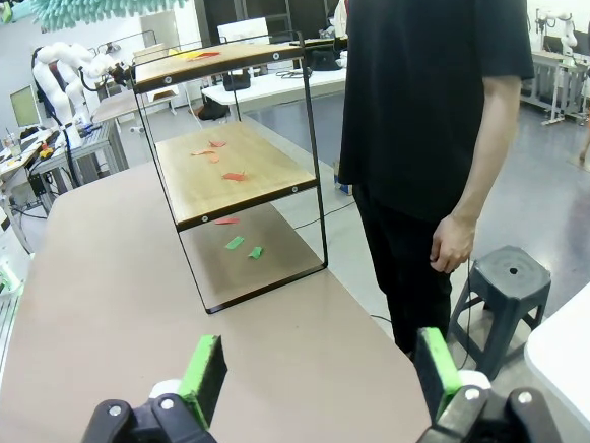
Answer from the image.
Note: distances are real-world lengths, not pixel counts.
For the log: distance between the spot at pixel (42, 361) and the spot at pixel (475, 315)? A rough figure will do.
Answer:
138 centimeters.
Camera-to-black shirt near (433, 88) range? A rough figure will do.
Answer:
53 centimeters.
is the spot at pixel (42, 361) further away than 100 centimeters from cam
Answer:
No.
Distance from camera: which is greater, the spot at pixel (520, 17) or the spot at pixel (351, 212)?
Answer:
The spot at pixel (351, 212).
The spot at pixel (326, 309): more than 90 centimeters from the lens or not?
Answer:
No.
Compute the depth of the spot at pixel (475, 315) in camera coordinates. A rough figure will do.
Answer:
127 centimeters.
Depth to the spot at pixel (558, 380), please. A rough figure will do.
Answer:
34 centimeters.
How far away from the viewer does the spot at pixel (196, 280) sit? A rough figure will do.
Answer:
59 centimeters.
